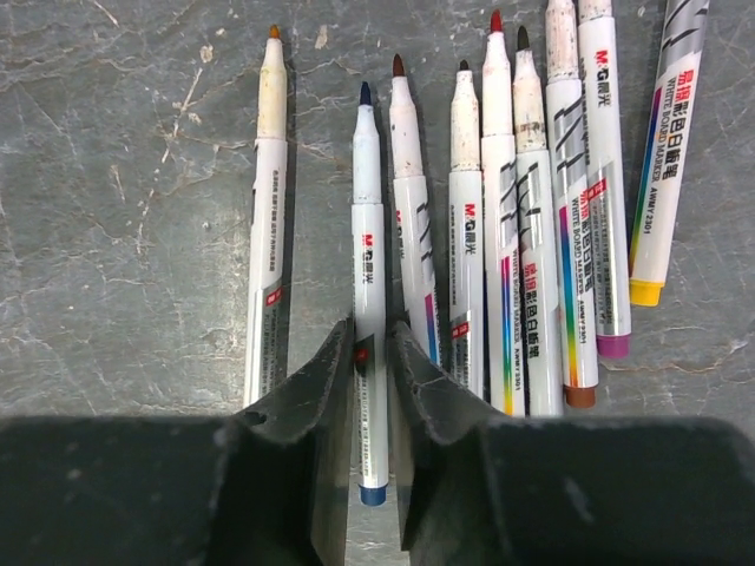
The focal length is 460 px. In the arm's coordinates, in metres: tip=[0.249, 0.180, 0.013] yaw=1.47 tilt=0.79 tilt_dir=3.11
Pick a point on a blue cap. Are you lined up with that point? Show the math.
Blue cap: at (373, 495)
Going straight down, the gripper lands at: (371, 336)
Error right in the picture ≈ 0.000 m
Error up in the picture ≈ -0.053 m
Picture right, in the arm's axes = (cos(yaw), sin(yaw)) = (cos(1.47), sin(1.47)) = (0.101, 0.995)
Picture up, in the arm's axes = (-sin(yaw), cos(yaw)) = (-0.995, 0.101)
Move = error right × picture right + error up × picture up = 0.000 × (0.101, 0.995) + (-0.053) × (-0.995, 0.101) = (0.053, -0.005) m
Target = tip + move = (0.249, 0.180) + (0.053, -0.005) = (0.302, 0.175) m
Length of the move = √(0.053² + (-0.005)²) = 0.053 m
Lined up (within 0.02 m)? 0.053 ≥ 0.02, so no
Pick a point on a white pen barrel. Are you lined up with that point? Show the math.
White pen barrel: at (465, 183)
Going straight down, the gripper lands at: (371, 336)
Error right in the picture ≈ 0.028 m
Error up in the picture ≈ 0.048 m
Picture right, in the arm's axes = (cos(yaw), sin(yaw)) = (cos(1.47), sin(1.47)) = (0.101, 0.995)
Picture up, in the arm's axes = (-sin(yaw), cos(yaw)) = (-0.995, 0.101)
Move = error right × picture right + error up × picture up = 0.028 × (0.101, 0.995) + 0.048 × (-0.995, 0.101) = (-0.045, 0.033) m
Target = tip + move = (0.249, 0.180) + (-0.045, 0.033) = (0.204, 0.213) m
Length of the move = √((-0.045)² + 0.033²) = 0.056 m
Lined up (within 0.02 m)? 0.056 ≥ 0.02, so no
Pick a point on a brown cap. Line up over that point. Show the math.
Brown cap: at (580, 397)
Going straight down, the gripper lands at: (371, 336)
Error right in the picture ≈ 0.066 m
Error up in the picture ≈ -0.017 m
Picture right, in the arm's axes = (cos(yaw), sin(yaw)) = (cos(1.47), sin(1.47)) = (0.101, 0.995)
Picture up, in the arm's axes = (-sin(yaw), cos(yaw)) = (-0.995, 0.101)
Move = error right × picture right + error up × picture up = 0.066 × (0.101, 0.995) + (-0.017) × (-0.995, 0.101) = (0.024, 0.064) m
Target = tip + move = (0.249, 0.180) + (0.024, 0.064) = (0.273, 0.244) m
Length of the move = √(0.024² + 0.064²) = 0.068 m
Lined up to begin with (within 0.02 m)? 0.068 ≥ 0.02, so no
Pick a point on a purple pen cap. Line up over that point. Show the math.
Purple pen cap: at (611, 347)
Going straight down, the gripper lands at: (371, 336)
Error right in the picture ≈ 0.074 m
Error up in the picture ≈ -0.002 m
Picture right, in the arm's axes = (cos(yaw), sin(yaw)) = (cos(1.47), sin(1.47)) = (0.101, 0.995)
Picture up, in the arm's axes = (-sin(yaw), cos(yaw)) = (-0.995, 0.101)
Move = error right × picture right + error up × picture up = 0.074 × (0.101, 0.995) + (-0.002) × (-0.995, 0.101) = (0.009, 0.073) m
Target = tip + move = (0.249, 0.180) + (0.009, 0.073) = (0.258, 0.253) m
Length of the move = √(0.009² + 0.073²) = 0.074 m
Lined up to begin with (within 0.02 m)? 0.074 ≥ 0.02, so no
